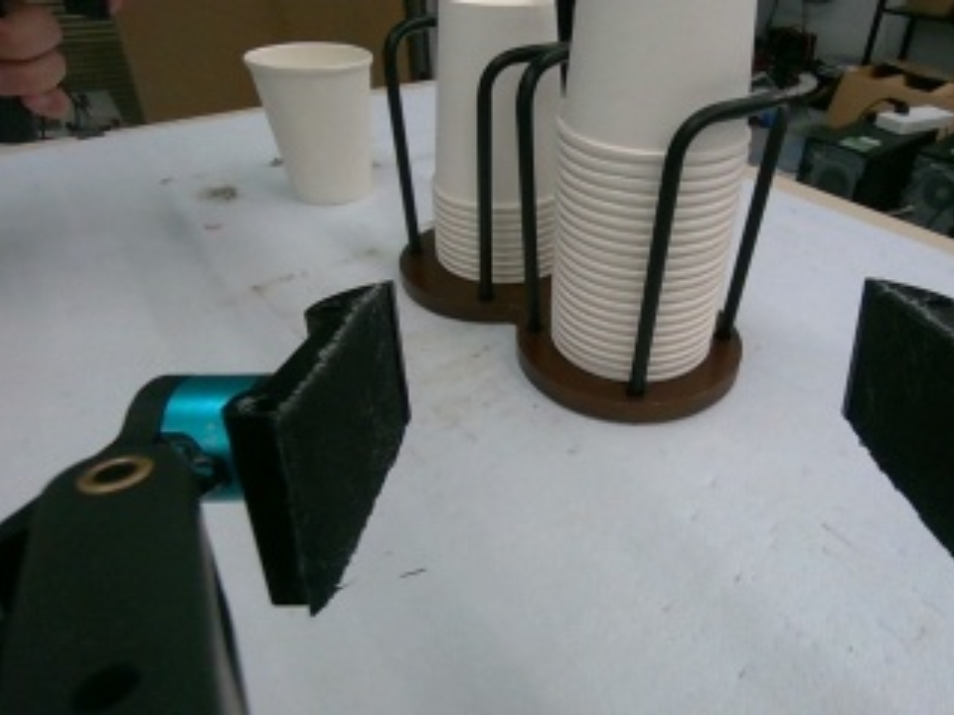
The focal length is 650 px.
(1) Give me the range from the camera to the lone cup.
Solution: 0.407 m
(2) check: width of the lone cup < 0.13 m? Return a boolean.
Solution: true
